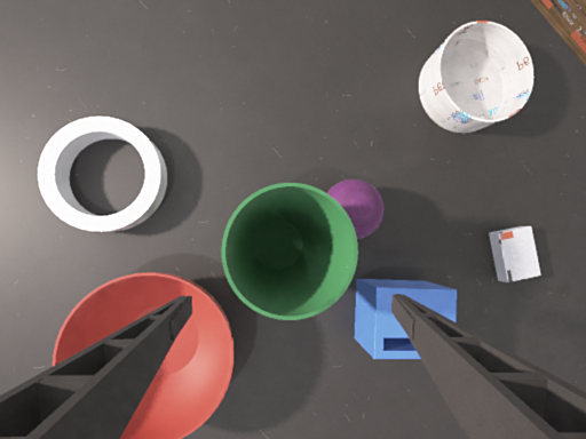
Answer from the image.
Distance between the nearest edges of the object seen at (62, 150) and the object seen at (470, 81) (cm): 27
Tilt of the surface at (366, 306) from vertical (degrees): 0
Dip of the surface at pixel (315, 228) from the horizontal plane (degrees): 81
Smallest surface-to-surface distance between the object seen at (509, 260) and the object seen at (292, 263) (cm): 20
